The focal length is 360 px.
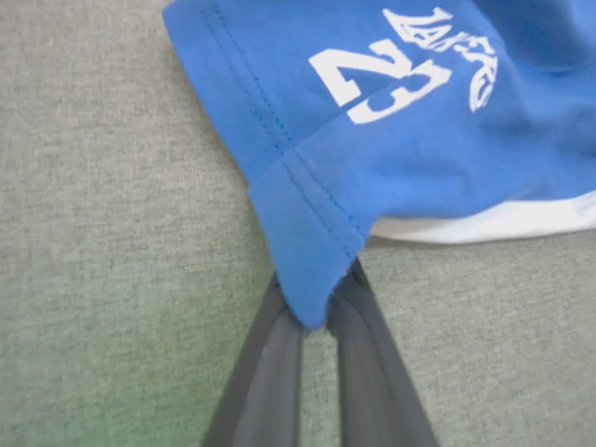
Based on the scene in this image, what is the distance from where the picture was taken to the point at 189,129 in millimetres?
117

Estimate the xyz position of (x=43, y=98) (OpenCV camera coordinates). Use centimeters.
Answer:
(-8.1, -4.0, 10.9)

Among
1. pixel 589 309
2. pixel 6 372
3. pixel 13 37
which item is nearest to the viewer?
pixel 6 372

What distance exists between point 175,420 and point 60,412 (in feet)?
0.094

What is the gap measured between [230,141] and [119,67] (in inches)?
1.92

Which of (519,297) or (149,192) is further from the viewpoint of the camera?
(519,297)

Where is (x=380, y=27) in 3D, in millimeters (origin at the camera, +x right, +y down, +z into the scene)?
(28, -67, 115)

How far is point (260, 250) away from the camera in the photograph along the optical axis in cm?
11.2

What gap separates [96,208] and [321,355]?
8.0 cm

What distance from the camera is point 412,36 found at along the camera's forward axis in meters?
0.114

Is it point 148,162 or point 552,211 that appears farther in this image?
point 552,211

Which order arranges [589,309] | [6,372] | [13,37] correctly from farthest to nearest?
1. [589,309]
2. [13,37]
3. [6,372]

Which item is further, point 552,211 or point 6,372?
point 552,211

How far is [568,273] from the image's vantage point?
13.8 cm

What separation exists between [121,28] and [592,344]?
214 mm

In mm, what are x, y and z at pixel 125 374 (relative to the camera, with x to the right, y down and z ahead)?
(-46, 40, 96)

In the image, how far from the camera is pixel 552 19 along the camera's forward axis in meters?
0.128

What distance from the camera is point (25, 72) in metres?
0.111

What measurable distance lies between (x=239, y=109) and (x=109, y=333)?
0.074 meters

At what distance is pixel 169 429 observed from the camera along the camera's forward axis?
95mm

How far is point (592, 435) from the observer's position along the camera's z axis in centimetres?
12.4

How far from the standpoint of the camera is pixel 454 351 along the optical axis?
0.119 meters

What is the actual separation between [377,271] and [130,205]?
8.1 cm
